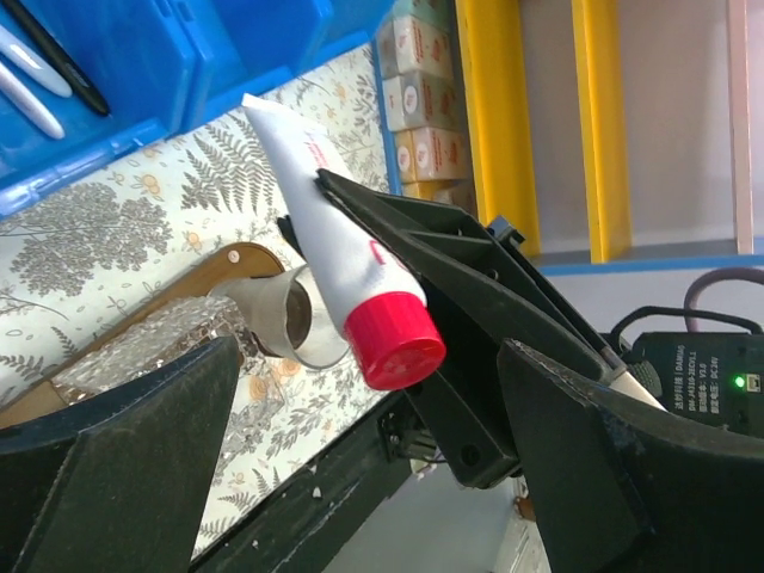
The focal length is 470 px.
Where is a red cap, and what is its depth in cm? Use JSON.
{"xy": [399, 349], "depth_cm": 13.3}
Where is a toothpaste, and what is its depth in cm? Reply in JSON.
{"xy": [375, 301], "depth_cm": 14.1}
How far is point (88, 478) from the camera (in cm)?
7.0
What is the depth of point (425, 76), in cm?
62.4
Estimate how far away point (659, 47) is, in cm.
62.4
